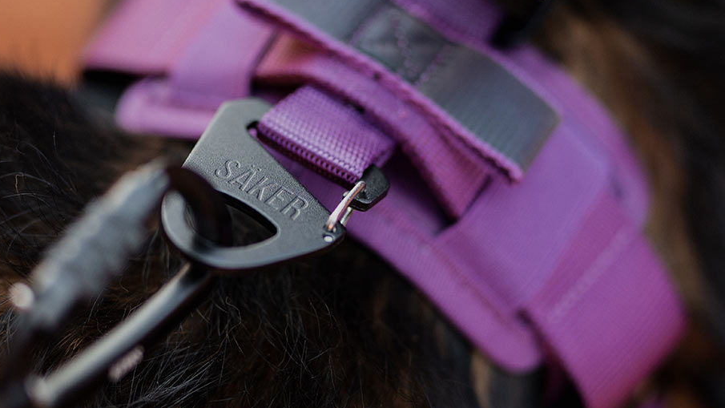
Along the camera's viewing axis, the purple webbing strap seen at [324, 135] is 25 cm out.
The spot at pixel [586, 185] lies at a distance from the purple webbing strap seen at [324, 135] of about 7 cm.
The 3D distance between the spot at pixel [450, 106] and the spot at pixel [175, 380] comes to 8 cm.
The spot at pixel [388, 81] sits 26 cm from the camera.
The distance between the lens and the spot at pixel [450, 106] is 26 cm.
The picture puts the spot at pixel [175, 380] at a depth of 24 cm.
